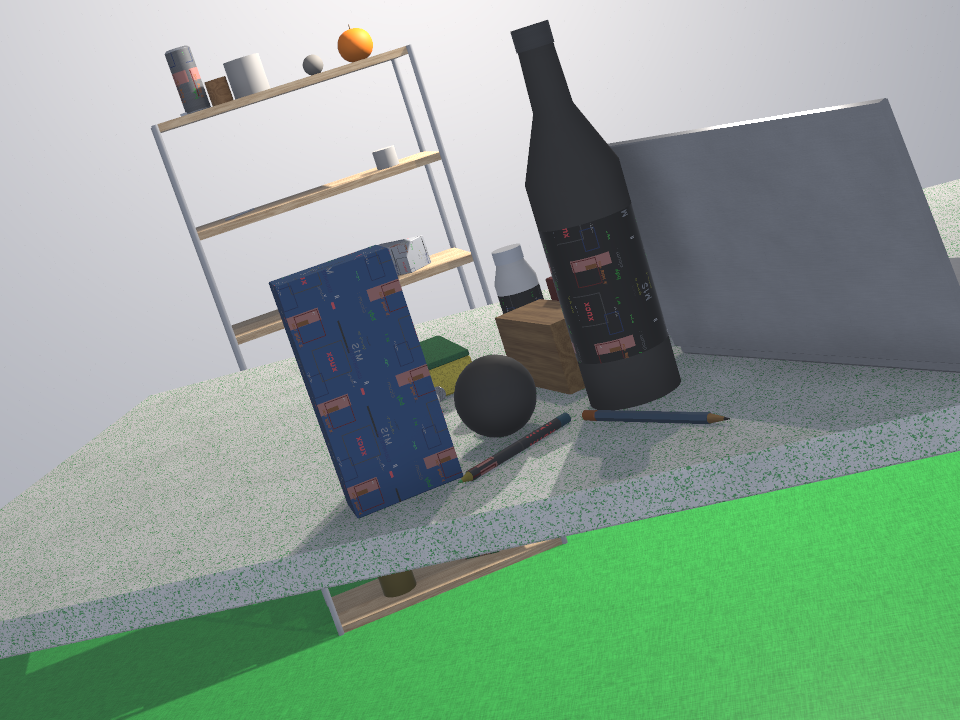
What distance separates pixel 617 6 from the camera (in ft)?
14.675

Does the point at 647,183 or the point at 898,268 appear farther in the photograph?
the point at 647,183

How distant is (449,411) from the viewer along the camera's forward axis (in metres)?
1.118

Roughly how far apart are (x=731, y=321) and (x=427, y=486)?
0.278 metres

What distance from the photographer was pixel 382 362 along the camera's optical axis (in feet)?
2.957

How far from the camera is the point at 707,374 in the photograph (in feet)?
3.249

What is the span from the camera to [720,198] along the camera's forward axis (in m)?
0.909

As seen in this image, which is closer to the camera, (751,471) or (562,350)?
(751,471)

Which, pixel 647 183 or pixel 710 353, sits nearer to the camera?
pixel 647 183

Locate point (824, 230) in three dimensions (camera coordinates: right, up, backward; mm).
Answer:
(235, 88, -844)

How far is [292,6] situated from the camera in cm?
418.0

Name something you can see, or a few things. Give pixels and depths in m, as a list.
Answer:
- bottle (591,241): 0.936 m
- pencil (652,416): 0.913 m

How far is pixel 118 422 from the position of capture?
1532 millimetres

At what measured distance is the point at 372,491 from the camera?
2.998 feet

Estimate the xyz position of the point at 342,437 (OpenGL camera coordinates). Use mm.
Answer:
(-100, -57, -901)

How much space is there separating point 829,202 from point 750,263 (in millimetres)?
110

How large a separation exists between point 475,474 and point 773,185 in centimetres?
29.7

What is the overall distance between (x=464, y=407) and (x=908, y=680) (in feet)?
3.960
